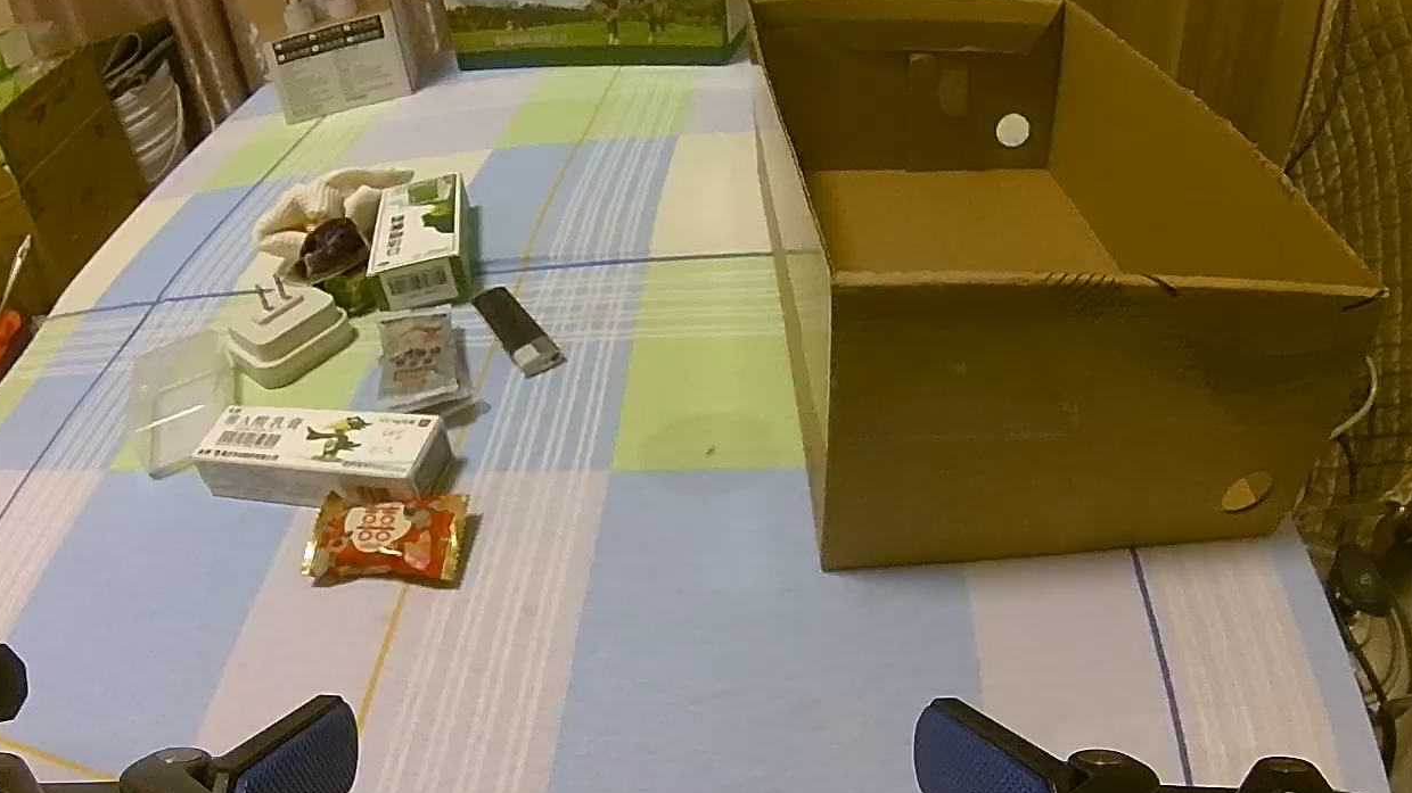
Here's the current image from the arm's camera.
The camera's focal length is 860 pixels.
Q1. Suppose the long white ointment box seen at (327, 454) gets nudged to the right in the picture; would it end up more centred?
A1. yes

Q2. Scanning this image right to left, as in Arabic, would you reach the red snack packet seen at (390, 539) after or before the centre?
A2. after

